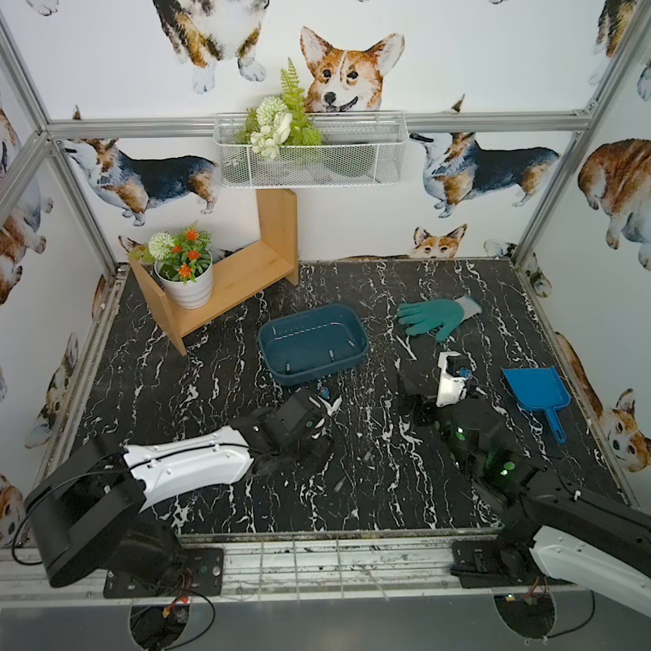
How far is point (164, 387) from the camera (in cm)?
99.7
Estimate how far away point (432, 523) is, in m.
0.807
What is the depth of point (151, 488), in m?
0.459
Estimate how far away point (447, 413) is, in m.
0.724
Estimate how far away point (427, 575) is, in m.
0.754
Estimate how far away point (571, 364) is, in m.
1.074
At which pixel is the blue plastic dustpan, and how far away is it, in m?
(542, 387), 0.974 m
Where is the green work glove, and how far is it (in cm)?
(446, 315), 110.4 cm
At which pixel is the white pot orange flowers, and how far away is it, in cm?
(183, 266), 94.3 cm
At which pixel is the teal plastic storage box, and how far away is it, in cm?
(296, 345), 107.6 cm
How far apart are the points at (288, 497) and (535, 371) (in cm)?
63.9
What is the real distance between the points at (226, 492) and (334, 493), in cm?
21.1
